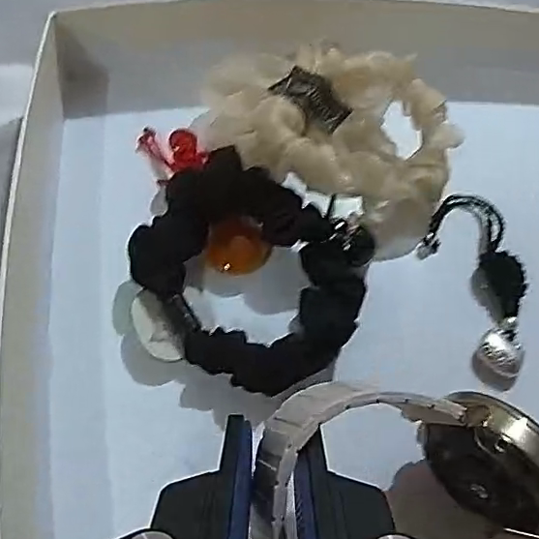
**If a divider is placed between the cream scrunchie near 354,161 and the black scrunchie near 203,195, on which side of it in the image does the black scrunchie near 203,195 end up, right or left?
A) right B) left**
B) left

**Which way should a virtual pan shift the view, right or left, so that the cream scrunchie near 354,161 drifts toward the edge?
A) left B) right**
A) left

